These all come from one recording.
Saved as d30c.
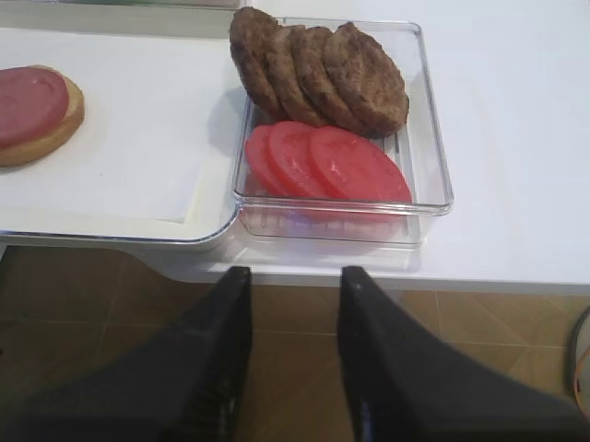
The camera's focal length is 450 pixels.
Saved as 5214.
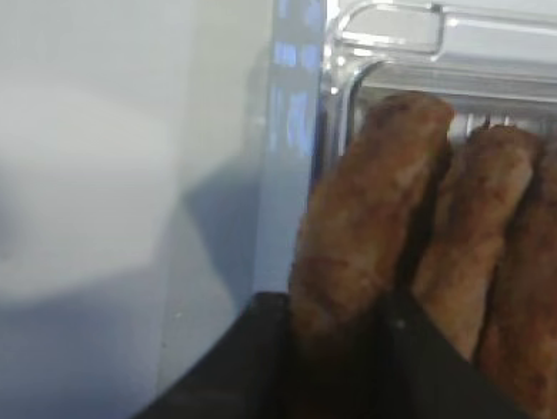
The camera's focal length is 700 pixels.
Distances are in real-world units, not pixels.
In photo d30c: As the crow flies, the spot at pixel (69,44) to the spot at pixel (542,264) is 43.9 cm.
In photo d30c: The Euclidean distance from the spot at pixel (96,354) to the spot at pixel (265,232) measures 89.0 cm.
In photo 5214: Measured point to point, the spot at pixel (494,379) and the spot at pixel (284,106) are 8.4 cm apart.
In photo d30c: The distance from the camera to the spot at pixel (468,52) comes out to 43.6 cm.
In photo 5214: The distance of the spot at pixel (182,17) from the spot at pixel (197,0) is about 0.6 cm.
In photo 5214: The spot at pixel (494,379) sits 13.2 cm from the camera.
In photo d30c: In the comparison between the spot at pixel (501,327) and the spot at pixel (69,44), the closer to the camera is the spot at pixel (69,44).
